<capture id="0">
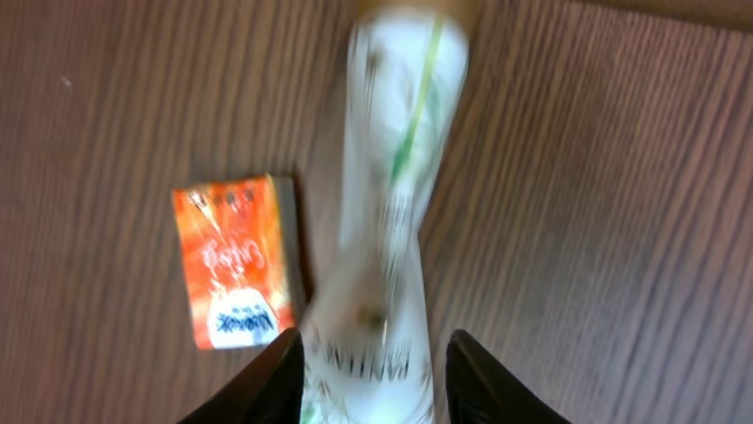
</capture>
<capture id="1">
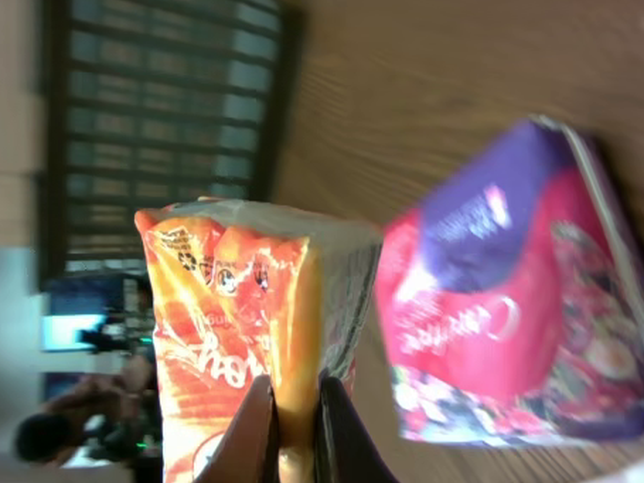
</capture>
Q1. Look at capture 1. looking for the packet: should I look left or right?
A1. Right.

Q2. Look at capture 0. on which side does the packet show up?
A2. Left.

